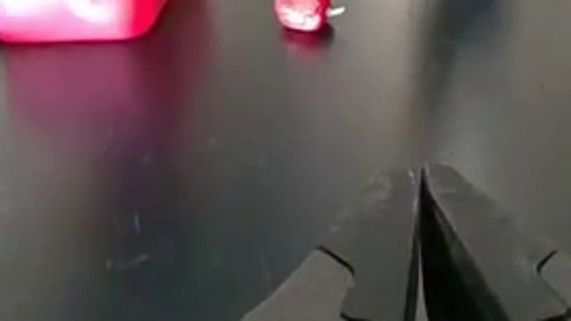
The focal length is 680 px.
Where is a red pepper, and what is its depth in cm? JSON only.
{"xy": [303, 5], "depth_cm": 45.4}
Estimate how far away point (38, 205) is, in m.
0.328
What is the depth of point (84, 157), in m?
0.358
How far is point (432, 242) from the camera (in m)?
0.088
